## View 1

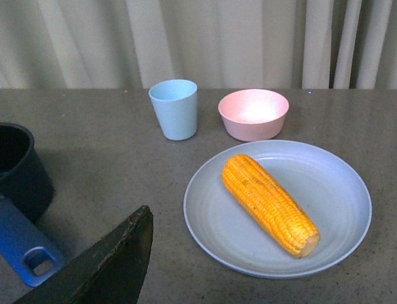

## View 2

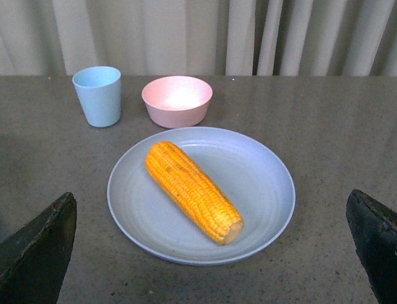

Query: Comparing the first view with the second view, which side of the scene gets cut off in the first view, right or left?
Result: right
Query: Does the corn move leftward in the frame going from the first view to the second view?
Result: yes
